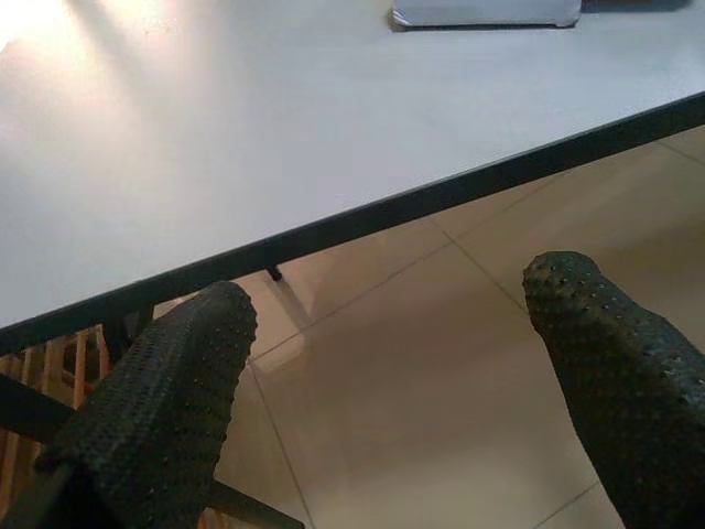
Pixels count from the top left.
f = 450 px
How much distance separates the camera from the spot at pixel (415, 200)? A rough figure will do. 0.18 meters
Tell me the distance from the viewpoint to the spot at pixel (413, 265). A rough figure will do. 0.94 meters
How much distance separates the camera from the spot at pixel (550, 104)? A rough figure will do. 0.18 meters
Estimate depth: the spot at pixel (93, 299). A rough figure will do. 0.19 meters
